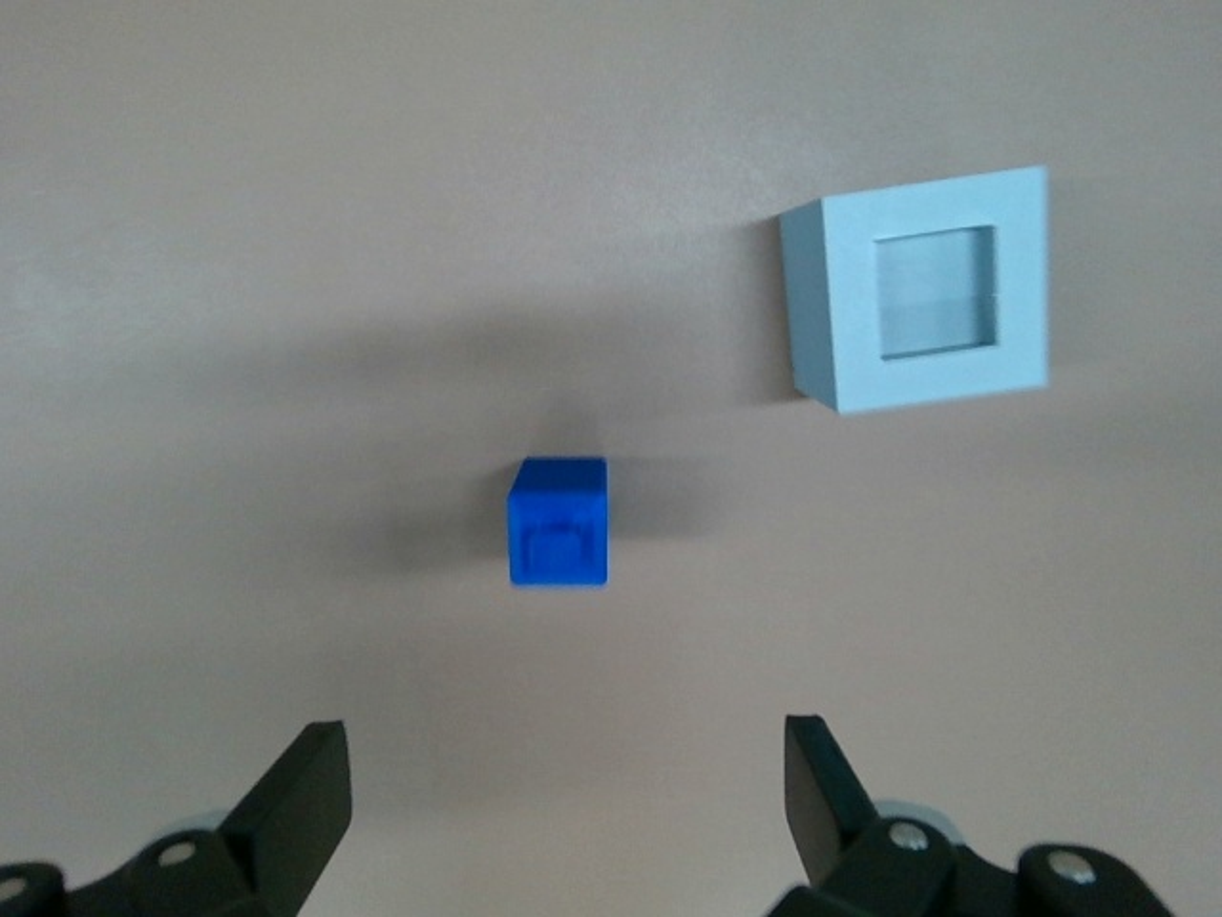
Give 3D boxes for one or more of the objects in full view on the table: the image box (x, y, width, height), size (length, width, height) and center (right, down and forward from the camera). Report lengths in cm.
1. light blue square block: [781, 166, 267, 247], [9.2, 8.7, 7.9], [12.9, -7.4, 33.2] cm
2. blue cube: [506, 457, 103, 129], [4.5, 4.3, 7.6], [-2.3, 2.6, 35.4] cm

